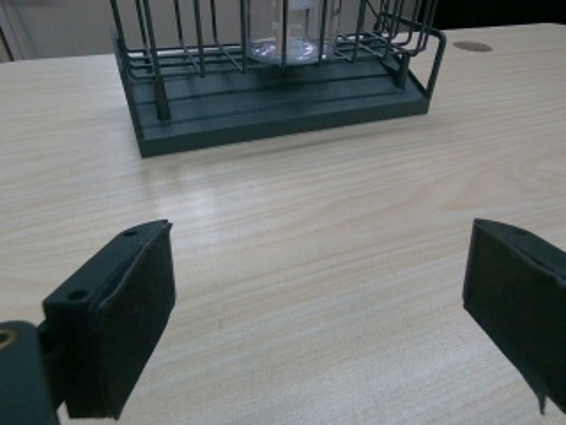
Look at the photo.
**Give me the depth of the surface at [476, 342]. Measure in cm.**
around 15.2 centimeters

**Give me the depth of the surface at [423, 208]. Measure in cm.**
around 22.2 centimeters

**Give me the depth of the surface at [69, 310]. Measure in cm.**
around 6.3 centimeters

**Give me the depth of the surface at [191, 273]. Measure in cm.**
around 17.7 centimeters

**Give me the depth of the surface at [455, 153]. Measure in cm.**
around 27.5 centimeters

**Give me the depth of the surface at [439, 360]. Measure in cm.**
around 14.5 centimeters

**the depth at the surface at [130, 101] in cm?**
around 23.7 centimeters

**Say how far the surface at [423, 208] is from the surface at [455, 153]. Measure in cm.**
around 8.0 centimeters

